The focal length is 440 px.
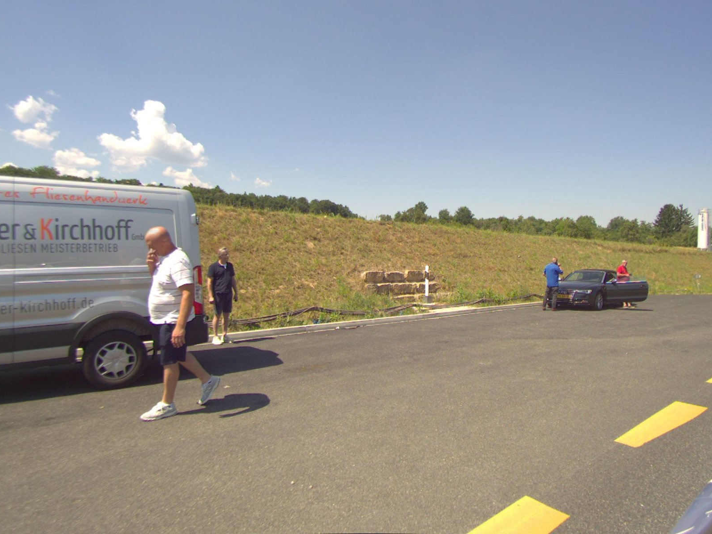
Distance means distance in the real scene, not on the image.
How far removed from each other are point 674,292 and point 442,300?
1575 cm

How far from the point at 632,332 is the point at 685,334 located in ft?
3.33

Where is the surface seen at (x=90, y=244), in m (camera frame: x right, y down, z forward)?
(-3.18, -0.26, 5.40)

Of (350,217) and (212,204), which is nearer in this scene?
(212,204)

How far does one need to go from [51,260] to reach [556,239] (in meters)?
28.1

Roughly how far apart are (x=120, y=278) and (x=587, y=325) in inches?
407

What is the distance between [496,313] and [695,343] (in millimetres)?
5613

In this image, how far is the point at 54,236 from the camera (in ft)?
17.1

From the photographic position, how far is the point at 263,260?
44.1 feet

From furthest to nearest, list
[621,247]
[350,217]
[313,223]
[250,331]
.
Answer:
[621,247] → [350,217] → [313,223] → [250,331]

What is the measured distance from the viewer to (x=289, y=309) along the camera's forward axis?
11.2 meters

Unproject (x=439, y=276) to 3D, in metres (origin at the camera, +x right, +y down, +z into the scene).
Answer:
(3.37, 0.35, 17.58)

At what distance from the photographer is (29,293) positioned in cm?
507

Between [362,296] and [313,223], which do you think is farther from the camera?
[313,223]

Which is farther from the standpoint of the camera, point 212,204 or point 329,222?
point 329,222

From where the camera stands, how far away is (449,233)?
854 inches

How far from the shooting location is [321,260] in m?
14.8

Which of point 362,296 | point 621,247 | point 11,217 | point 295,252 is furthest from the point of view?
point 621,247

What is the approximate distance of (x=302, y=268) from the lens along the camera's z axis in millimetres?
14026

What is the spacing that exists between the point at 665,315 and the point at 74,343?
14.6m

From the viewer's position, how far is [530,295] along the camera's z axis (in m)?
17.9

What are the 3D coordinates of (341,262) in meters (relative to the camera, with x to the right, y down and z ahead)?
(-0.47, -0.15, 15.37)

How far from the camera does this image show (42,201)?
5.17 metres
